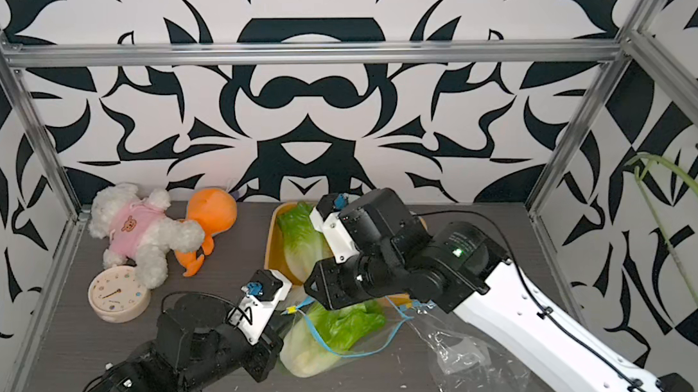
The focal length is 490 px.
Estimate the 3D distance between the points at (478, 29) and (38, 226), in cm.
101.8
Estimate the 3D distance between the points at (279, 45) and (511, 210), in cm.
74.5
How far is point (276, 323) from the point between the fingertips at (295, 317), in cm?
6.9
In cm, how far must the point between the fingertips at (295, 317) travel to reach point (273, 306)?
10.9
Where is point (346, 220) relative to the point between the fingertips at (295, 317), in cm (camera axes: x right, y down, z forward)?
5.3, -12.8, -16.6
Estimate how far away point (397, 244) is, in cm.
51.2
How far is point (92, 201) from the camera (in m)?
1.123
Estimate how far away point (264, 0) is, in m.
0.894
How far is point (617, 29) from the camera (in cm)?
94.4
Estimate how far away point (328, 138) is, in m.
1.132
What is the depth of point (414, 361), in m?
0.963
